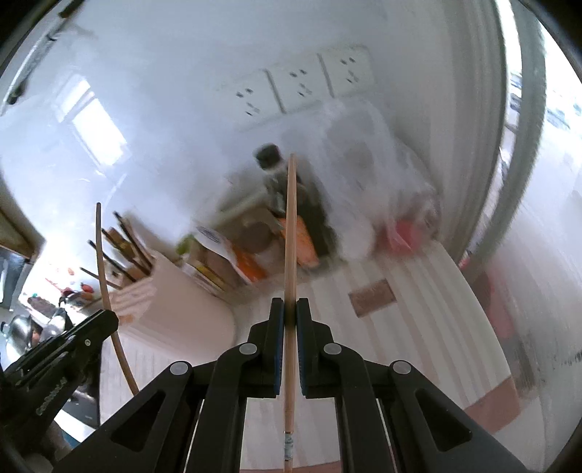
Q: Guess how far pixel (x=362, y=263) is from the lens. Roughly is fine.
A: 43 centimeters
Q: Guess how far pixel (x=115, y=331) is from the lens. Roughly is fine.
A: 14 centimeters
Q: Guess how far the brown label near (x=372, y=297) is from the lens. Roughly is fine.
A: 39 centimeters
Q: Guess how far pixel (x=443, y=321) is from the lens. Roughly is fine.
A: 32 centimeters
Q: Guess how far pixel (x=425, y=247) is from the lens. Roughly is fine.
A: 41 centimeters
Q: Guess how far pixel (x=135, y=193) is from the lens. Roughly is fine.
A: 37 centimeters
